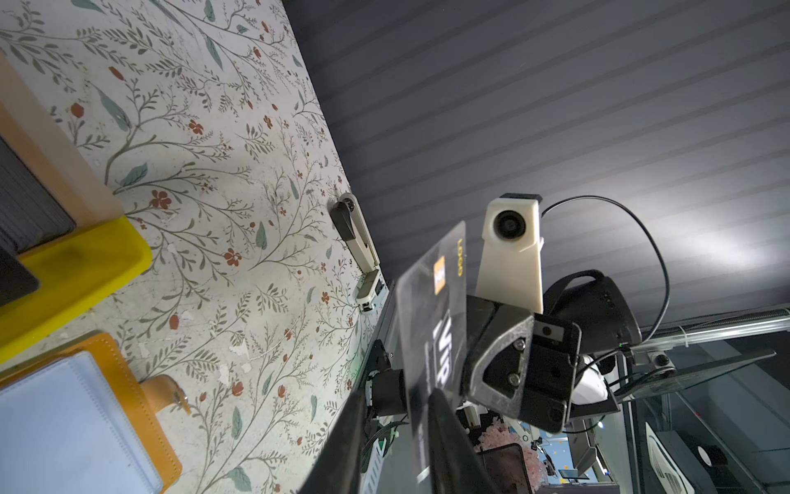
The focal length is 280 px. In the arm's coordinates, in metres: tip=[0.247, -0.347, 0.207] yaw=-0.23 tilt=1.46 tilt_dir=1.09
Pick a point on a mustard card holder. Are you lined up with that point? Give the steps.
Mustard card holder: at (128, 385)
Where the gripper would land, going straight down: (65, 469)
Gap right in the picture ≈ 0.005 m
Gap up in the picture ≈ 0.042 m
Picture right, in the arm's axes = (cos(yaw), sin(yaw)) = (cos(-0.23), sin(-0.23)) = (0.974, -0.228)
Picture up, in the arm's axes = (-sin(yaw), cos(yaw)) = (0.228, 0.974)
Move = gap right × picture right + gap up × picture up = 0.005 × (0.974, -0.228) + 0.042 × (0.228, 0.974) = (0.014, 0.040) m
Goal = tip + move = (0.247, -0.347) + (0.014, 0.040) = (0.261, -0.307) m
Length of the move = √(0.014² + 0.040²) = 0.042 m
Lined up (within 0.02 m)? 0.042 ≥ 0.02, so no
